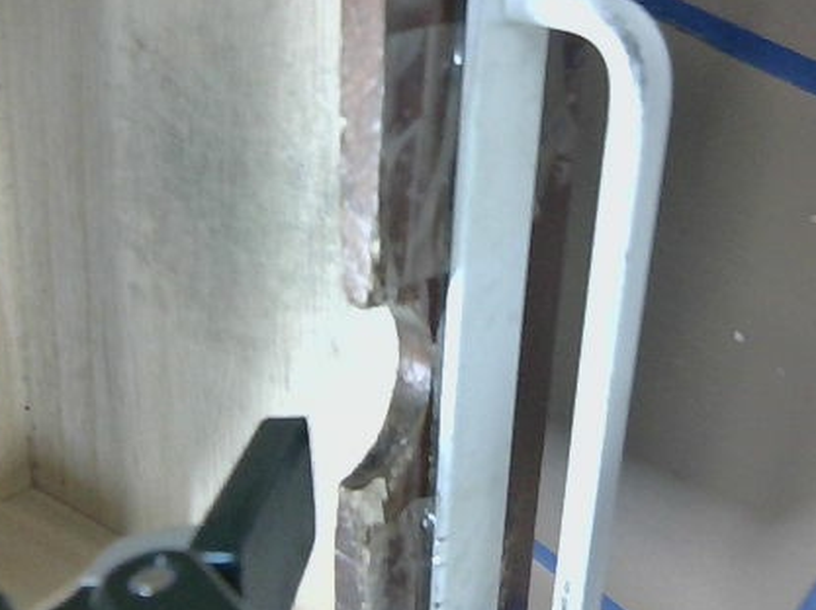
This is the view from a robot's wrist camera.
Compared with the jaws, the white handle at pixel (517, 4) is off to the left.
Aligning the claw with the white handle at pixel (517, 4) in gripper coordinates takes 1.2 centimeters to the left and 7.2 centimeters up.
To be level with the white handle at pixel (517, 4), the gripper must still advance 1.6 centimeters.
